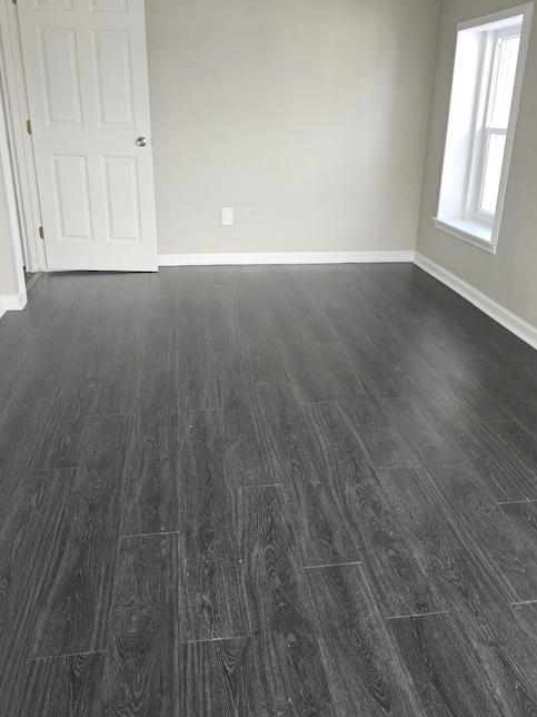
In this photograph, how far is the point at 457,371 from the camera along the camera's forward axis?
3.19 meters

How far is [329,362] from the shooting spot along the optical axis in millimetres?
3263

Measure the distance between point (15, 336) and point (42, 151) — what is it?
160 cm

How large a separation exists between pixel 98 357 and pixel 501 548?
7.07 feet

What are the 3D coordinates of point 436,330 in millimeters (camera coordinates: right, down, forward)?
(1003, -171, 3735)

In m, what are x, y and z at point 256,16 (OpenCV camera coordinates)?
(-0.09, -2.44, 4.43)

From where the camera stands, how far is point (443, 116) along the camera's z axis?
458 centimetres

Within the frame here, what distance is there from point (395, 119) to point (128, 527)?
13.0 ft

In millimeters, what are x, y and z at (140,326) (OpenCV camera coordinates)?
(-746, -187, 3702)

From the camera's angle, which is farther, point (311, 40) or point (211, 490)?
point (311, 40)

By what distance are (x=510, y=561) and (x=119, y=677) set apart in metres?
1.15

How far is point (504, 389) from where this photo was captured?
2998 mm

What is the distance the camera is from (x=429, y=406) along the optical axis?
9.22 feet

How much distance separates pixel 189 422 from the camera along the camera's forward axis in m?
2.64

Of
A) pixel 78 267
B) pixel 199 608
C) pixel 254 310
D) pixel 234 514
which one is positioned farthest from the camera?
pixel 78 267

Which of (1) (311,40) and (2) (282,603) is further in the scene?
(1) (311,40)

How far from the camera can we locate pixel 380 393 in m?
2.93

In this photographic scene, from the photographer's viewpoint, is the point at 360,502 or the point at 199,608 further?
the point at 360,502

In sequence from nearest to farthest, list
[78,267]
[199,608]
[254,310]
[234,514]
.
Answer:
[199,608], [234,514], [254,310], [78,267]

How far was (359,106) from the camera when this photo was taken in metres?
4.74

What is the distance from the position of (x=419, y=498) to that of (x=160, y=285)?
111 inches

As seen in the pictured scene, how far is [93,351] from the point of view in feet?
11.0

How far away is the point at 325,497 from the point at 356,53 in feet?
12.1
